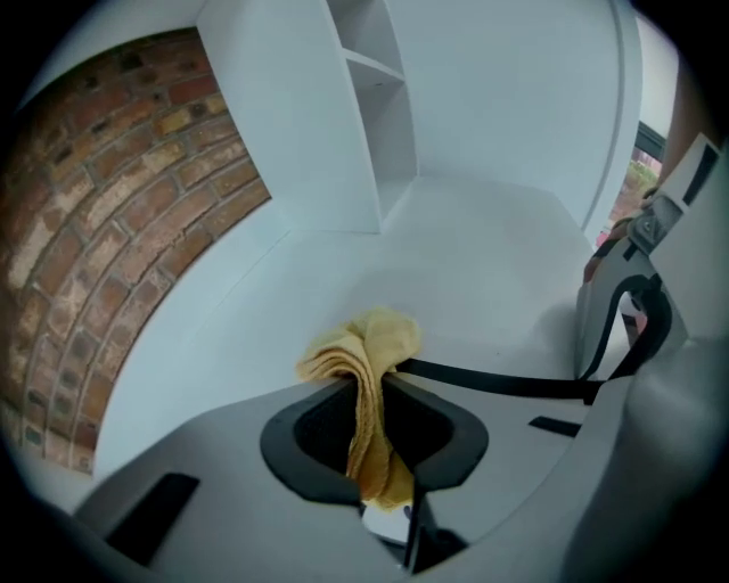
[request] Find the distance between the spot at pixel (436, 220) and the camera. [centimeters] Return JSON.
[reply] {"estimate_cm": 26.5}
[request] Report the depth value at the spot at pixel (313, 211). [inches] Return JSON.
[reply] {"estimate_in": 11.7}
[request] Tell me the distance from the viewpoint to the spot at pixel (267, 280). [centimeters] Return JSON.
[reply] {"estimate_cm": 26.0}
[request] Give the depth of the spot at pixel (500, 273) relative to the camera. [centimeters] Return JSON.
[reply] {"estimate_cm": 17.0}
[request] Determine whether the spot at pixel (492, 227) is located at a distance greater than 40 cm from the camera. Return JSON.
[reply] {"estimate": false}
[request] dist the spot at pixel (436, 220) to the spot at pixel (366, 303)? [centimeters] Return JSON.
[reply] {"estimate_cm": 19.3}
